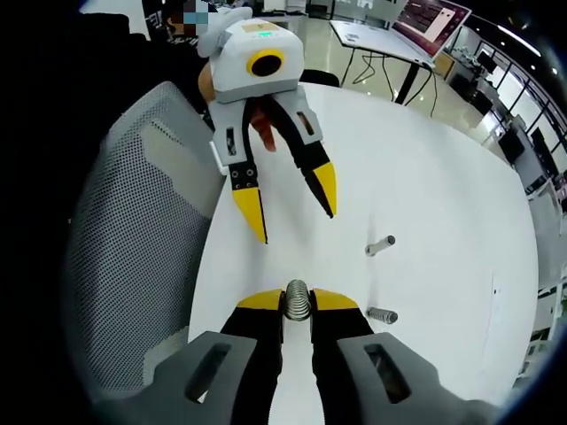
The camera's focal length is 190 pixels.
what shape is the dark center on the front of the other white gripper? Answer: Round, like an oval
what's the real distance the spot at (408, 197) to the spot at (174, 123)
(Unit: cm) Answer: 37.4
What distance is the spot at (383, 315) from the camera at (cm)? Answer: 16.5
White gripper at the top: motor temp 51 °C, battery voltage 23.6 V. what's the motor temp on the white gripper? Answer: 51 °C
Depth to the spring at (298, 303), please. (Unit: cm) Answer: 10.1
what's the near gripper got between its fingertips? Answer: It's holding a small metal spring.
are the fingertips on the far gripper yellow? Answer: Yes, yellow and black
